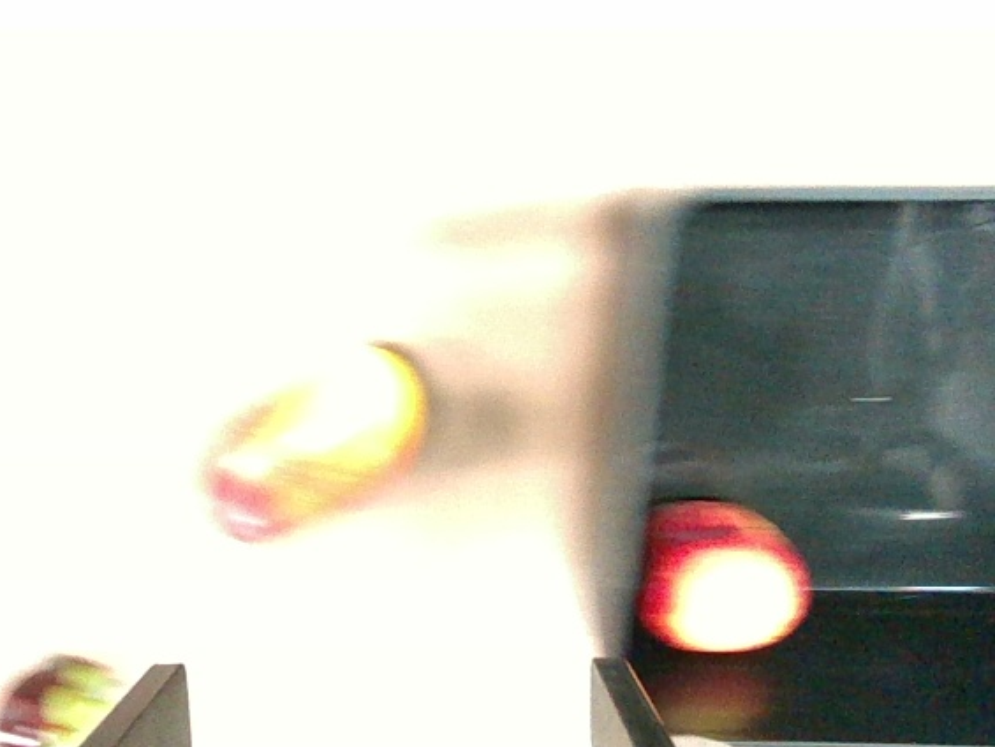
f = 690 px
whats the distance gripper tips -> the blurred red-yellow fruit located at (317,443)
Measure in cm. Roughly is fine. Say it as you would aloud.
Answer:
Fifteen centimetres
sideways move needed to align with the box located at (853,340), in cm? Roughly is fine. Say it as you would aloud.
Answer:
Right: twenty-one centimetres
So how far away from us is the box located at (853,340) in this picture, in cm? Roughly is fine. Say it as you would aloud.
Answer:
Thirty-two centimetres
